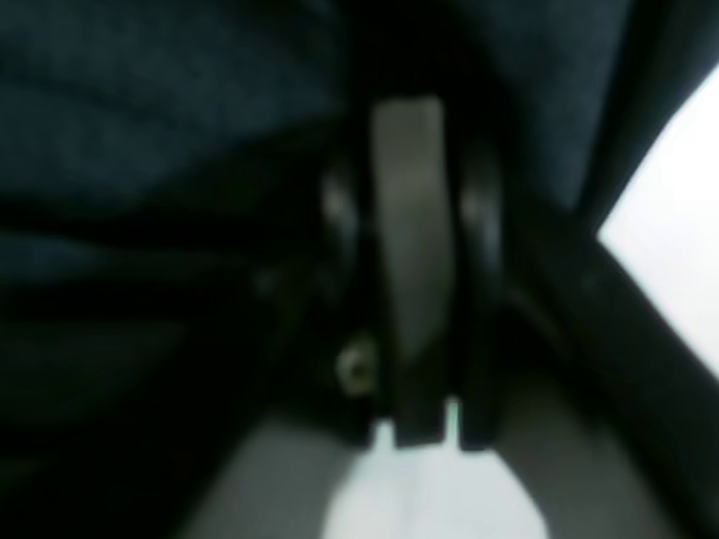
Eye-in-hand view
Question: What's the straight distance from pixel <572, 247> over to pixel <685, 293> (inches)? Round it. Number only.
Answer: 2

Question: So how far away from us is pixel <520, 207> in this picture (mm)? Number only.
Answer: 92

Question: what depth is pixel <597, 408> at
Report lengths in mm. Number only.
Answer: 67

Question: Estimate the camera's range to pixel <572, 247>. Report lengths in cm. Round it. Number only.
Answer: 9

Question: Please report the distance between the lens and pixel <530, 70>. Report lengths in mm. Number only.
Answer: 106

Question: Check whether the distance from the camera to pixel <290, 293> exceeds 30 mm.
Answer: Yep

